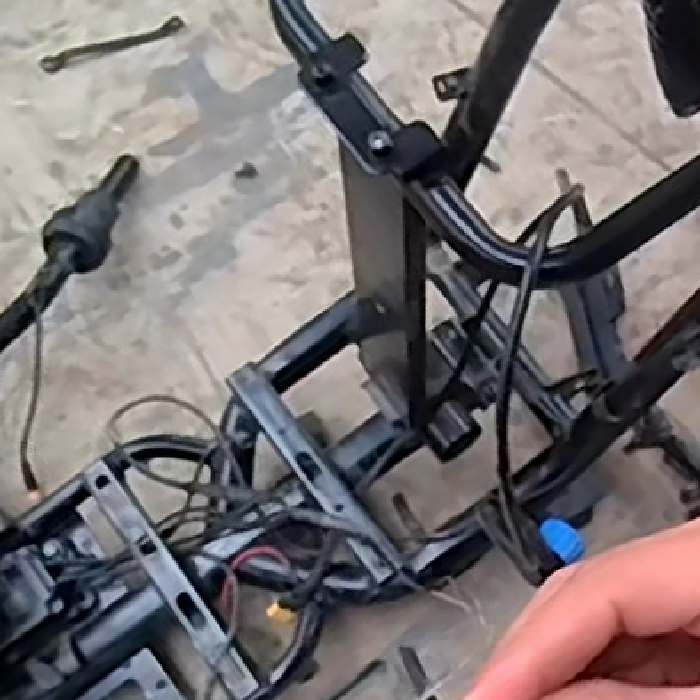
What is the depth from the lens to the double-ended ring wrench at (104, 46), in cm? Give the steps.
Edge pixels: (39, 67), (184, 23)
Real span parallel to the image plane ≈ 14.6 cm
Span in pixels = sqrt((184 - 39)^2 + (67 - 23)^2) = 152 px
Focal length ≈ 1100 px
Depth = focal length * real span / span in pixels = 1100 * 14.6 / 152 = 105.7 cm
